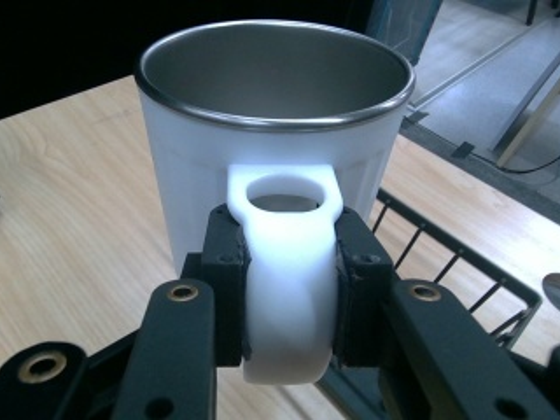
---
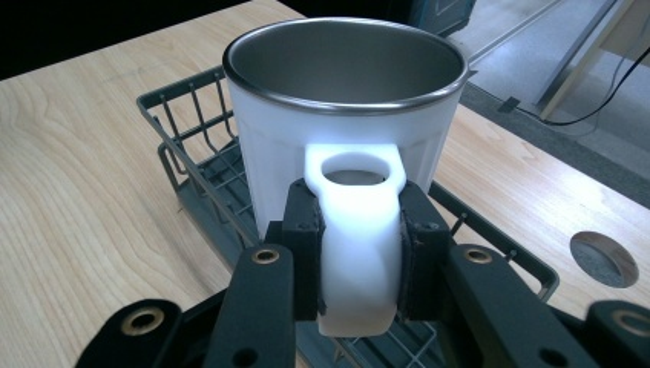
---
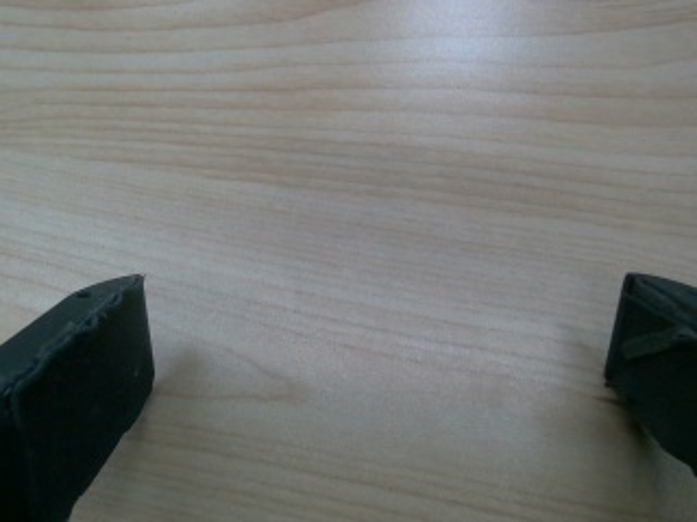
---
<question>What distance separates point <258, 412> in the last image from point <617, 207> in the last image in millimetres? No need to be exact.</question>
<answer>They're about 97 mm apart.</answer>
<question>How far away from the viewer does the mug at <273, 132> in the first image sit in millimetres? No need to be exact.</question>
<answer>Around 91 mm.</answer>
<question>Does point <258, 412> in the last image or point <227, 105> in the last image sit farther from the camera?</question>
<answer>Point <227, 105> in the last image, I'd say.</answer>
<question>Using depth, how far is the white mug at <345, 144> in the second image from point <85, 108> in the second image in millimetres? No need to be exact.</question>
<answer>367 mm</answer>
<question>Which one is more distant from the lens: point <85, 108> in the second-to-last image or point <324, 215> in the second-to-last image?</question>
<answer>Point <85, 108> in the second-to-last image is further.</answer>
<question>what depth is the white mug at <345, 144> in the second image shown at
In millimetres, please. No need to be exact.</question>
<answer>95 mm from the camera.</answer>
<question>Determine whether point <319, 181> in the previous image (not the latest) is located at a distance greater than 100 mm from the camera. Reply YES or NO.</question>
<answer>NO.</answer>
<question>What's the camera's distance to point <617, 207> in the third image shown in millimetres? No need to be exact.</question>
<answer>About 116 mm.</answer>
